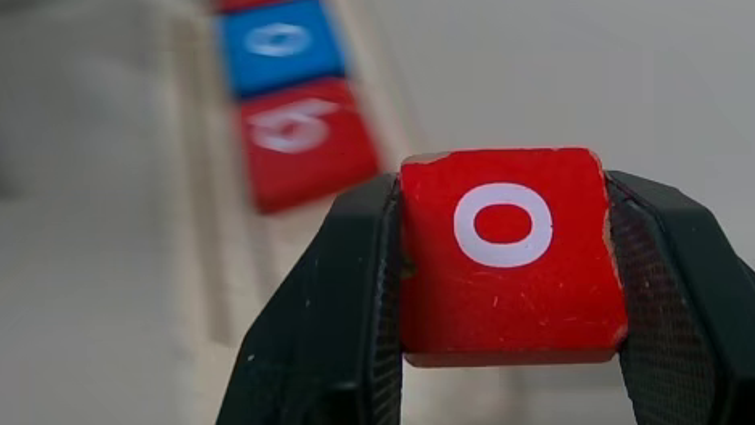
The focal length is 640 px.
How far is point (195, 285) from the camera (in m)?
0.13
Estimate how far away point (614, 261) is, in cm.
8.8
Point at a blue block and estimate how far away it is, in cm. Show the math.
Position in the image: (280, 44)
Opposite edges: (227, 58), (332, 34)
Size in the image = √((332 − 227)² + (58 − 34)²) = 108 px
Real size ≈ 2.8 cm
Depth = focal length × real size / size in the image = 640 × 2.8 / 108 = 16.6 cm
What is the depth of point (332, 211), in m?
0.08
